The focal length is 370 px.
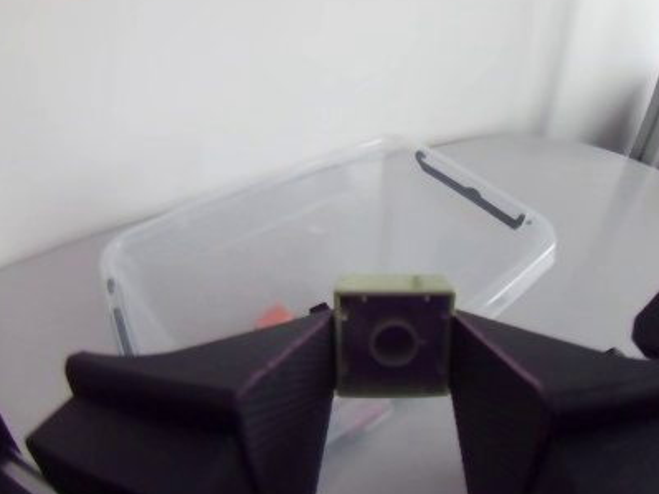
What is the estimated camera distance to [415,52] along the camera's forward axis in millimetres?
546

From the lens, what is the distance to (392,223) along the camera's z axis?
37.9cm

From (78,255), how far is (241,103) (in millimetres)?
345

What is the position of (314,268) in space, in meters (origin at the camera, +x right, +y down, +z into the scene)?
(-0.015, 0.021, 0.365)

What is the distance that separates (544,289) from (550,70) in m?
0.581

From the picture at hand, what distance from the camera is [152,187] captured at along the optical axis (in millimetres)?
529

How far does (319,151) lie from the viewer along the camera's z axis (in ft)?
2.000

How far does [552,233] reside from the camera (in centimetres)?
23.0

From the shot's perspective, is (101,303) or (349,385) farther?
(101,303)

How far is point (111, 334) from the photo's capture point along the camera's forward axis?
0.390 metres

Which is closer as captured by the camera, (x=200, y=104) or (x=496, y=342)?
(x=496, y=342)

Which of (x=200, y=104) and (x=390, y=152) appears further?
(x=200, y=104)

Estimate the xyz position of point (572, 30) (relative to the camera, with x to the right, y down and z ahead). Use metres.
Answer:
(0.540, -0.497, 0.617)

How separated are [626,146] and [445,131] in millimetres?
980

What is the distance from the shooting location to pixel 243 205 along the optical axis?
0.934 feet

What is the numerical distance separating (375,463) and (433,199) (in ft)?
0.804

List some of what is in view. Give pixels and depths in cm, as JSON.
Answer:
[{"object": "container", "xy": [494, 210], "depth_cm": 27.9}, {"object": "pale yellowish brick", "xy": [393, 334], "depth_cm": 9.4}]

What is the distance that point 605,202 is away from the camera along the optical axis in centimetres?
53.7
